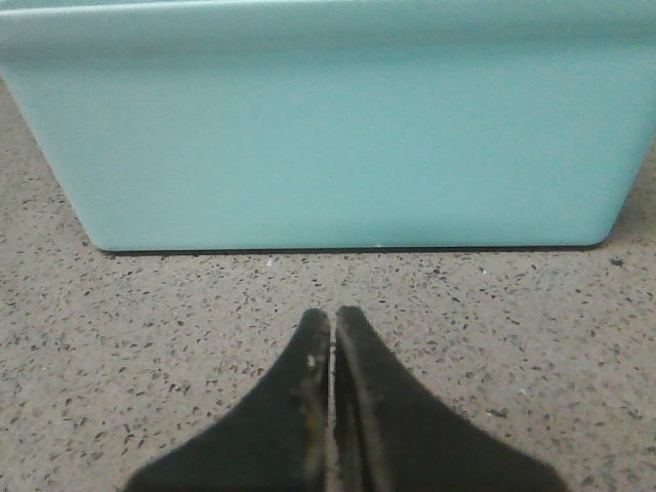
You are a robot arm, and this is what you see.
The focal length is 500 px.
Where along the depth axis is the blue box seen at 328,134, counting from the camera in centimeters? Roughly is fine. Don't use digits.
Eighteen centimetres
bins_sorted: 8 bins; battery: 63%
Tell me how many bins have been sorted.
8 bins
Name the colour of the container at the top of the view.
Light turquoise blue
Camera distance of the counter seen at 124,339 in centimeters? Roughly is fine. Don't use digits.
Nineteen centimetres
Looking at this photo, what's the depth of the surface at 161,320 in centimeters? Roughly is fine. Don't use digits.
Nineteen centimetres
what is distance of the surface at 643,22 to the camera
(Unit: centimeters) Roughly is fine. Don't use digits.
Fifteen centimetres
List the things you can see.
A light blue plastic bin, a speckled stone-like surface and dark gripper fingers.
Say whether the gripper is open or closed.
The gripper looks closed, with its fingers together.
